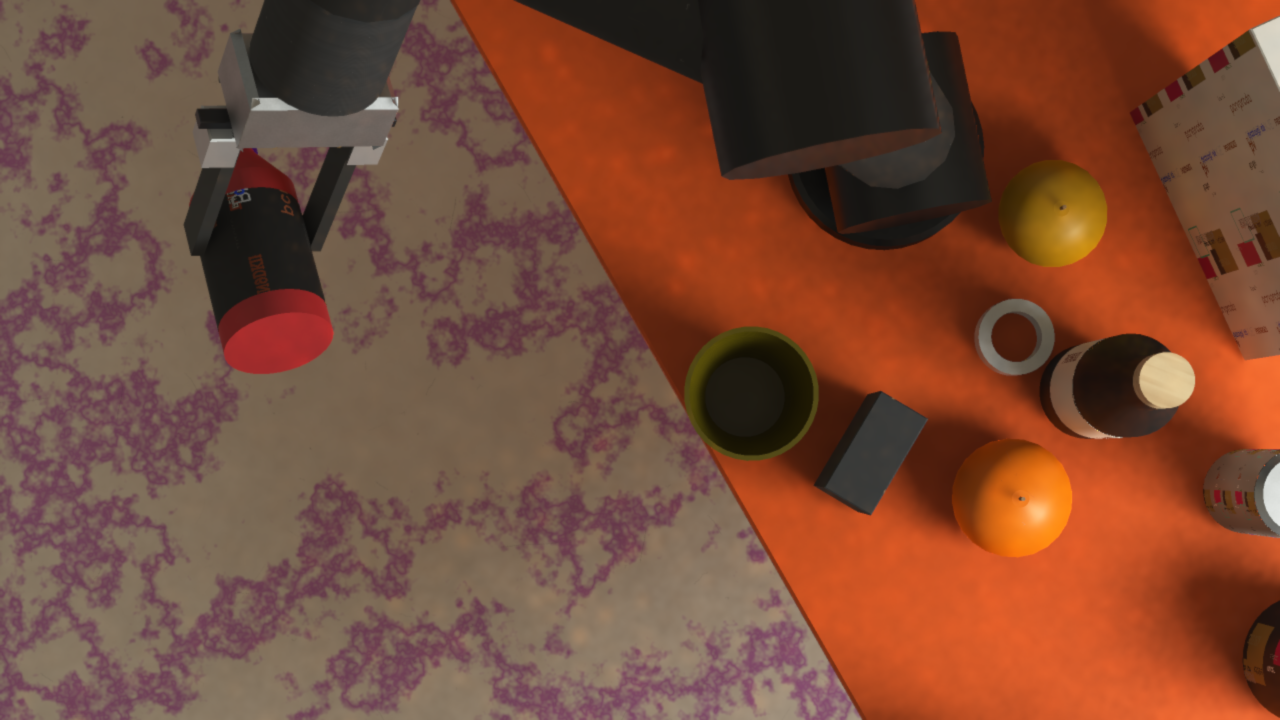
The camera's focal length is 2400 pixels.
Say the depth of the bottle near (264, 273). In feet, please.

4.2 feet

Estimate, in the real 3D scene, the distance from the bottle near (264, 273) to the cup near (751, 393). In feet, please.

1.2 feet

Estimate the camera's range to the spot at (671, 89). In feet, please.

5.0 feet

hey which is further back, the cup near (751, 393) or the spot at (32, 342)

the spot at (32, 342)

